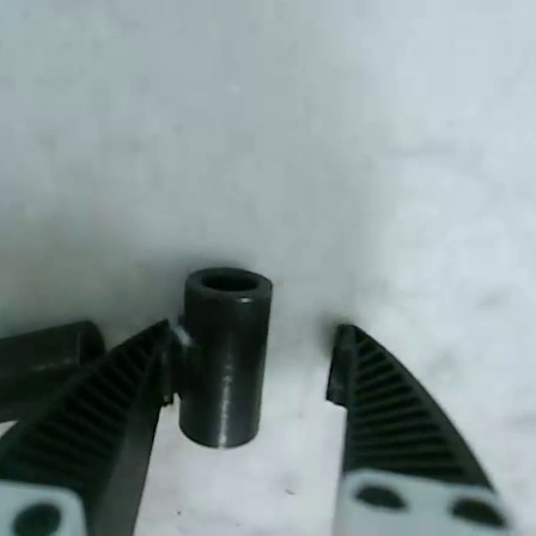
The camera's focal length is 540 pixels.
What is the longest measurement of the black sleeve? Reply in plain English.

close to 4.2cm

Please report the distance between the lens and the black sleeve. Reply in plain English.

11.9cm, roughly.

